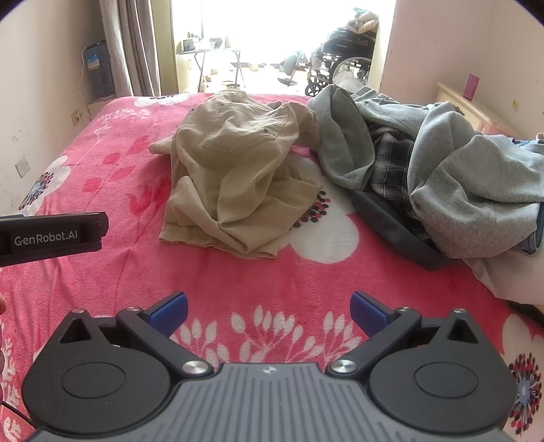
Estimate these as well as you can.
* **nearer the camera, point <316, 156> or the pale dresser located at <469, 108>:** Point <316, 156>
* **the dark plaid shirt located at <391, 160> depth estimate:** 365 mm
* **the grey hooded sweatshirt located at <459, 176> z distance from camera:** 277 mm
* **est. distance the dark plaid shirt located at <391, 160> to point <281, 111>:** 196 mm
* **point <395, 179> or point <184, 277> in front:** Point <184, 277>
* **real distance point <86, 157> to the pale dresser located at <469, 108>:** 1564 mm
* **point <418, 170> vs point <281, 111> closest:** Point <418, 170>
